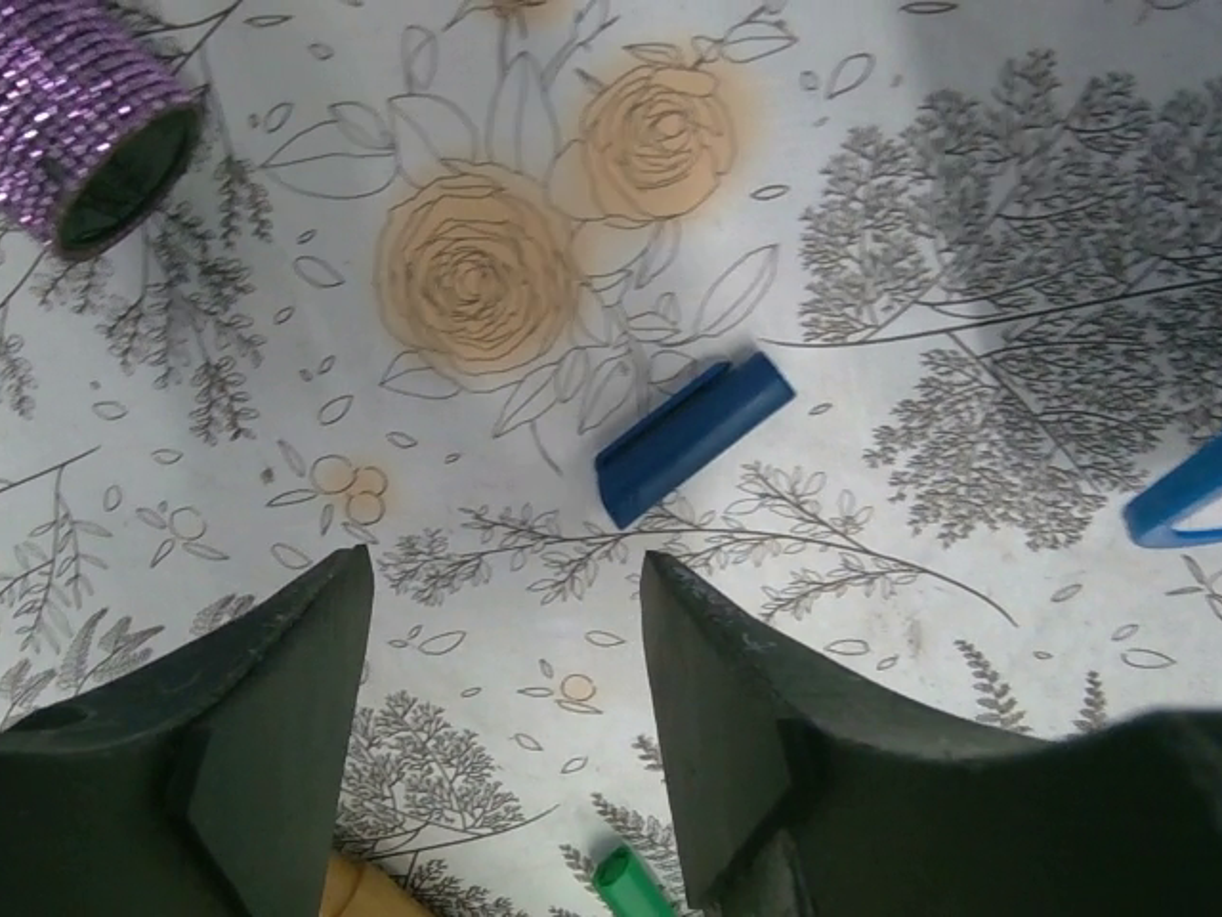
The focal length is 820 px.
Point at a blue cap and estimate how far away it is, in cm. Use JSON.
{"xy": [726, 402], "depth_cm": 15.1}
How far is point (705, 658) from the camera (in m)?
0.096
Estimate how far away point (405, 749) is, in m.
0.196
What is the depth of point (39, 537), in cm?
18.7
